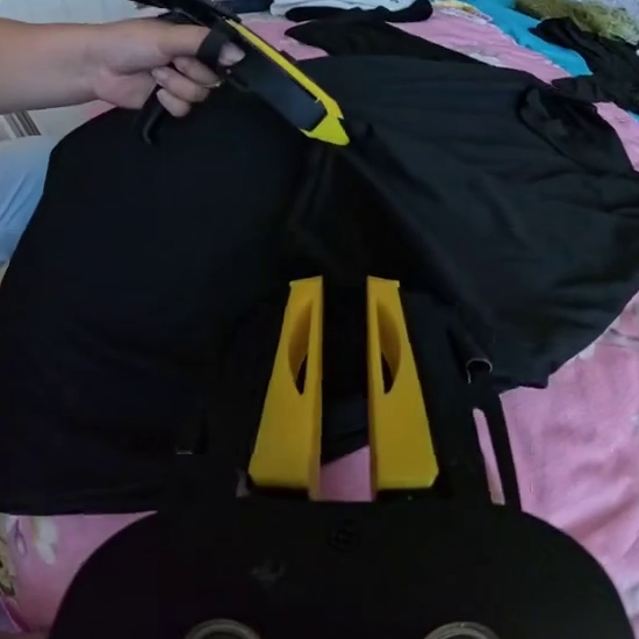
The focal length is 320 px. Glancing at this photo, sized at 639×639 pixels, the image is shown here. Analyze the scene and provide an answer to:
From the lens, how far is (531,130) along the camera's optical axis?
271 millimetres

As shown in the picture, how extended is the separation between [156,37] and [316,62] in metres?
0.275

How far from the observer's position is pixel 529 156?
0.837 feet

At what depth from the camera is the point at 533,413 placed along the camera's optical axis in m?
0.169

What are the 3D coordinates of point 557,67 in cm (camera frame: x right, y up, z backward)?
(45.5, 47.4, -39.6)

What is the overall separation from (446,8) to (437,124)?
632 millimetres

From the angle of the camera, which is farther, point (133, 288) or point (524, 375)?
point (133, 288)

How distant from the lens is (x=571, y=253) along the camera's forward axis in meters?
0.206

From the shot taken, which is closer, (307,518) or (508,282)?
(307,518)

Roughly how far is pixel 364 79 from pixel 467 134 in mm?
145

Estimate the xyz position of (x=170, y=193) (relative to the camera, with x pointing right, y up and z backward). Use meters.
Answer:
(-0.132, 0.105, -0.254)

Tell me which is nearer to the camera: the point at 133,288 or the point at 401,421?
the point at 401,421

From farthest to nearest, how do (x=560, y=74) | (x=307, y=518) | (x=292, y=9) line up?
(x=292, y=9)
(x=560, y=74)
(x=307, y=518)

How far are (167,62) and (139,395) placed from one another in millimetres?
210

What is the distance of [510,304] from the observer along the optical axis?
0.193 metres

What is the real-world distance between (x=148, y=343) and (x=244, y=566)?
184 mm

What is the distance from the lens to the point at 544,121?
0.877 ft

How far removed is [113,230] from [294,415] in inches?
10.19

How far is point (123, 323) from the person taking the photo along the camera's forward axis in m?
0.205

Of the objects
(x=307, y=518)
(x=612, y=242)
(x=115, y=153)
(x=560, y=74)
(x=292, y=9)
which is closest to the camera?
(x=307, y=518)

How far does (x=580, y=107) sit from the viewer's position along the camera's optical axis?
25.7cm

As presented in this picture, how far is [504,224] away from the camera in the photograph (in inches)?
8.64

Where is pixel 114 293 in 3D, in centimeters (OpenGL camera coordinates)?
(-15.2, 1.6, -21.6)
